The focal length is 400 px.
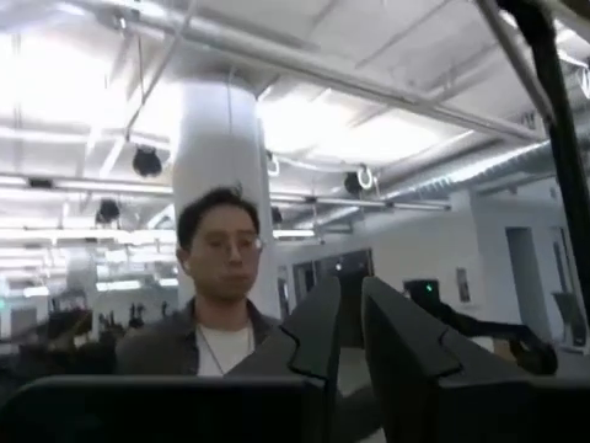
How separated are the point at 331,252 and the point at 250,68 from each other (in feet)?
9.670

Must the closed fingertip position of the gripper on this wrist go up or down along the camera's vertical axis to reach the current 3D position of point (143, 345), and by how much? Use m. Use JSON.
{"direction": "down", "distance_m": 0.229}

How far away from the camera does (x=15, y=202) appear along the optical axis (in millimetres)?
5195

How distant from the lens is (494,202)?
502.5cm

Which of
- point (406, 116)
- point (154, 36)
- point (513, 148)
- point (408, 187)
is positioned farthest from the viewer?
point (408, 187)

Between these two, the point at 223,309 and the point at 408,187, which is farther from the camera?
the point at 408,187

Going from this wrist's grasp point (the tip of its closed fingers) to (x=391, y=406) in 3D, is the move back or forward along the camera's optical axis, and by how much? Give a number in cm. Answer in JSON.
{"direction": "back", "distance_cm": 2.6}

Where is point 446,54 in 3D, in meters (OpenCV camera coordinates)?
(1.175, -1.288, 3.015)

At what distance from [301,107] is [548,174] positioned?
11.024 feet

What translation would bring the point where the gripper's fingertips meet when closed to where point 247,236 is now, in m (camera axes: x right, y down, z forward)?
(-0.111, 0.012, 0.703)

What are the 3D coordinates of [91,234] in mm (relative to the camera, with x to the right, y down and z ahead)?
(-2666, 170, 5392)

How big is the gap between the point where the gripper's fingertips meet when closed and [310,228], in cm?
528.8

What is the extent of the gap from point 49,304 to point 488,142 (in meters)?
5.840

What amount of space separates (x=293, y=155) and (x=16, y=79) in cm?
264.3

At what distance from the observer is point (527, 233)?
191.91 inches

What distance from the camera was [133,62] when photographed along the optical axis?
109.84 inches

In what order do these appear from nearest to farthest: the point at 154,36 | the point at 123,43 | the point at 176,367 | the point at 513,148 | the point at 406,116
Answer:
the point at 176,367 → the point at 154,36 → the point at 123,43 → the point at 406,116 → the point at 513,148

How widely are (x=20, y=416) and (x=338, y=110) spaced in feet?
12.652

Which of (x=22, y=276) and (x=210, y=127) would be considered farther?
(x=22, y=276)

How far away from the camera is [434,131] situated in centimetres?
439.2

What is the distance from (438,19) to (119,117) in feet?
8.580

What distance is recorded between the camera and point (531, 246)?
15.787 feet

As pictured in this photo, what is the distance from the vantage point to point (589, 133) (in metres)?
3.889

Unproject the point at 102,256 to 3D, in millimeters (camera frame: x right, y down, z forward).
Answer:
(-2499, 457, 5339)

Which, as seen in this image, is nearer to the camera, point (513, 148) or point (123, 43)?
point (123, 43)

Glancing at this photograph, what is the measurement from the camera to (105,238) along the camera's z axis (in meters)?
5.386

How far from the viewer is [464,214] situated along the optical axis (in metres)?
5.075
